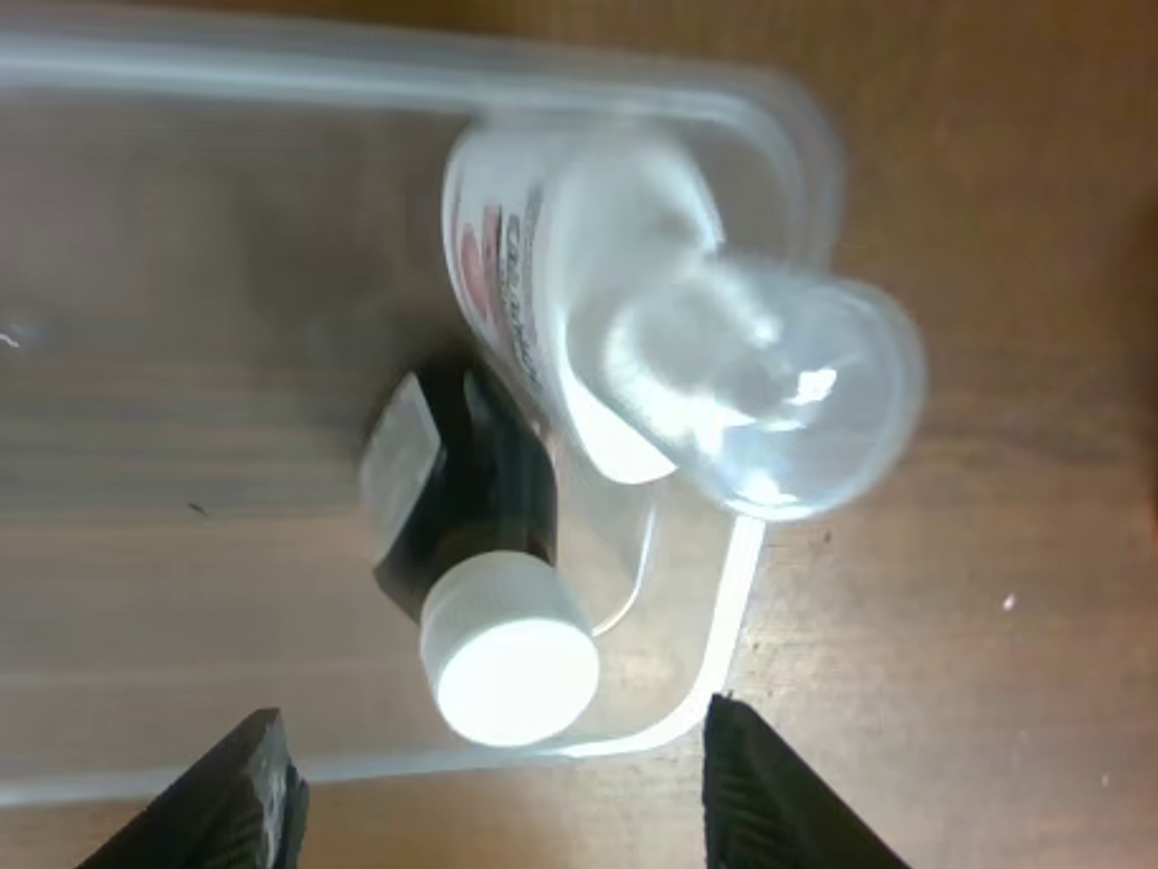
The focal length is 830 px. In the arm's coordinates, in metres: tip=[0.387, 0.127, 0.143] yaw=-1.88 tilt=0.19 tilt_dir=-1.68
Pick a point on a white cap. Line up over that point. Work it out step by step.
White cap: at (508, 644)
Where the gripper would land: (368, 375)
Error right in the picture ≈ 0.015 m
Error up in the picture ≈ -0.013 m
Picture right, in the arm's axes = (cos(yaw), sin(yaw)) = (cos(-1.88), sin(-1.88)) = (-0.304, -0.953)
Picture up, in the arm's axes = (-sin(yaw), cos(yaw)) = (0.953, -0.304)
Move = error right * picture right + error up * picture up = 0.015 * (-0.304, -0.953) + (-0.013) * (0.953, -0.304) = (-0.017, -0.010) m
Goal = tip + move = (0.387, 0.127) + (-0.017, -0.010) = (0.370, 0.117) m
Length of the move = sqrt((-0.017)^2 + (-0.010)^2) = 0.01972 m
Lined up to begin with (within 0.02 m)? 0.01972 < 0.02, so yes
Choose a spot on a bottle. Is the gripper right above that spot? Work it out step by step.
Bottle: at (457, 477)
Where the gripper would land: (368, 375)
Error right in the picture ≈ 0.014 m
Error up in the picture ≈ -0.003 m
Picture right, in the arm's axes = (cos(yaw), sin(yaw)) = (cos(-1.88), sin(-1.88)) = (-0.304, -0.953)
Picture up, in the arm's axes = (-sin(yaw), cos(yaw)) = (0.953, -0.304)
Move = error right * picture right + error up * picture up = 0.014 * (-0.304, -0.953) + (-0.003) * (0.953, -0.304) = (-0.007, -0.012) m
Goal = tip + move = (0.387, 0.127) + (-0.007, -0.012) = (0.380, 0.115) m
Length of the move = sqrt((-0.007)^2 + (-0.012)^2) = 0.014 m
Lined up (within 0.02 m)? 0.014 < 0.02, so yes
